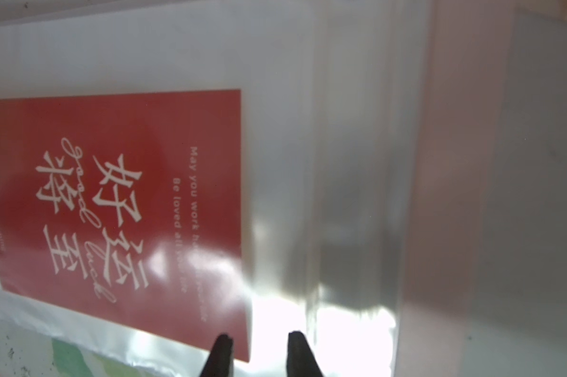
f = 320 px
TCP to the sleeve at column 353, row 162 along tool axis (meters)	0.03
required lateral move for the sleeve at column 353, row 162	right
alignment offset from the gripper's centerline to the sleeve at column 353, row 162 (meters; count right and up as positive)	[0.03, 0.04]
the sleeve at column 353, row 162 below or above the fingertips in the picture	above
